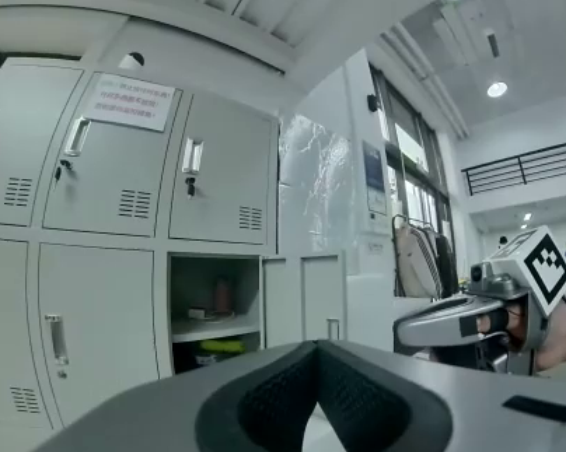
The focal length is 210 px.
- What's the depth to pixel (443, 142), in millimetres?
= 4446
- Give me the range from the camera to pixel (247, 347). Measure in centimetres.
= 75.3
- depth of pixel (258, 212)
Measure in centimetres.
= 62.4
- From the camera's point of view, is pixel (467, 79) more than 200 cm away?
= yes
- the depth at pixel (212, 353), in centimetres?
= 68.1
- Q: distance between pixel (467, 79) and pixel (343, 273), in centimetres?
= 600.5
